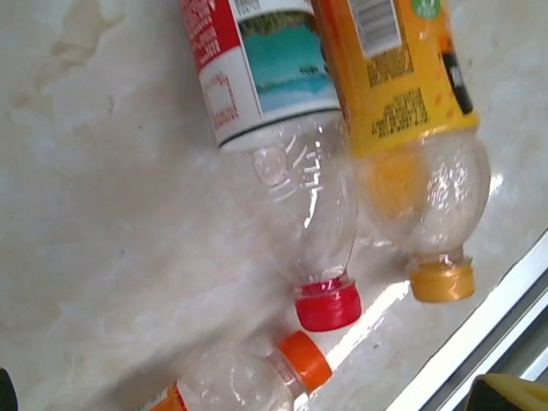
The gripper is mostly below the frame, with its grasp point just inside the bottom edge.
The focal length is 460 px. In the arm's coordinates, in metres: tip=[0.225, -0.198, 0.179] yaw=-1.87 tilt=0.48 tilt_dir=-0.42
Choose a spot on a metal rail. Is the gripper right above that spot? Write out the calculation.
Metal rail: at (534, 316)
Going straight down, the gripper lands at: (221, 294)
Error right in the image ≈ 0.187 m
Error up in the image ≈ -0.012 m
Image right, in the arm's axes = (cos(yaw), sin(yaw)) = (cos(-1.87), sin(-1.87)) = (-0.295, -0.956)
Image up, in the arm's axes = (-sin(yaw), cos(yaw)) = (0.956, -0.295)
Move = error right × image right + error up × image up = 0.187 × (-0.295, -0.956) + (-0.012) × (0.956, -0.295) = (-0.067, -0.175) m
Target = tip + move = (0.225, -0.198) + (-0.067, -0.175) = (0.158, -0.373) m
Distance to move = √((-0.067)² + (-0.175)²) = 0.187 m
Lined up (within 0.02 m)? 0.187 ≥ 0.02, so no
